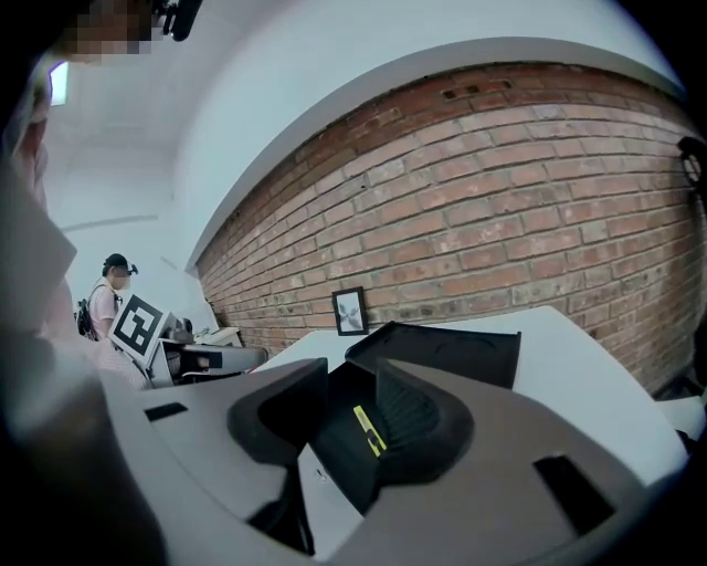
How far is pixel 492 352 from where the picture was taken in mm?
172

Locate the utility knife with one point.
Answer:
[369,428]

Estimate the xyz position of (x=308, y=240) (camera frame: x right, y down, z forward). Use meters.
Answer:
(-0.171, -0.149, 0.591)

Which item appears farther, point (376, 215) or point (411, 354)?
point (376, 215)

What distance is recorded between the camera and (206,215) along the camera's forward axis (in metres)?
0.726

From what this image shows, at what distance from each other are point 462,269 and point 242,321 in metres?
1.269

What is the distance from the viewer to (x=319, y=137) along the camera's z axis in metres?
0.479

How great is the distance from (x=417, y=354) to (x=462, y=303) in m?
0.258

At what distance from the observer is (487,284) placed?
14.04 inches

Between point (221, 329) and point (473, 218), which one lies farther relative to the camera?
point (221, 329)

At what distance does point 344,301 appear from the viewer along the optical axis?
542 mm

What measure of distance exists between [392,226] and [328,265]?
25.5cm

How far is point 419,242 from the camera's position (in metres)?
0.420

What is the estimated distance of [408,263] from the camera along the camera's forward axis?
44.8 centimetres

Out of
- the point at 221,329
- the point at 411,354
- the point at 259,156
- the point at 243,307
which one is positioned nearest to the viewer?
the point at 411,354

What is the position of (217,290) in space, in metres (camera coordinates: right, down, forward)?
(-1.168, 0.079, 1.170)

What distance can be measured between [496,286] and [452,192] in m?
0.261

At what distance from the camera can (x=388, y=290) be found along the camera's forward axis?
0.487 meters
